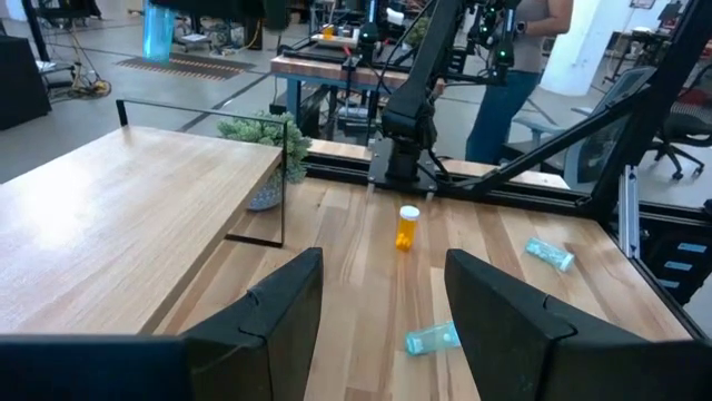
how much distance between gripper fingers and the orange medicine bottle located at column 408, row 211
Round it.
0.40m
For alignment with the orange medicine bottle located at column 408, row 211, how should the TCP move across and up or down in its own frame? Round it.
right by 0.06m / down by 0.13m
